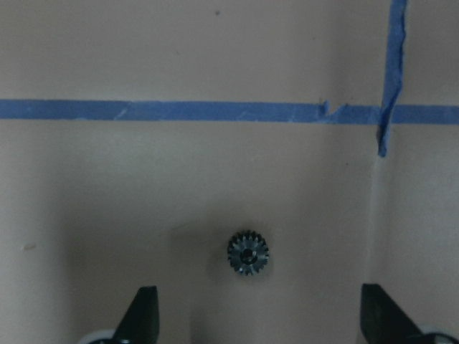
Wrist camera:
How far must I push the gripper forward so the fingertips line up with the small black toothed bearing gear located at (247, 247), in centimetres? approximately 1.9 centimetres
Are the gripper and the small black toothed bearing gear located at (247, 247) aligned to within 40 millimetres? yes
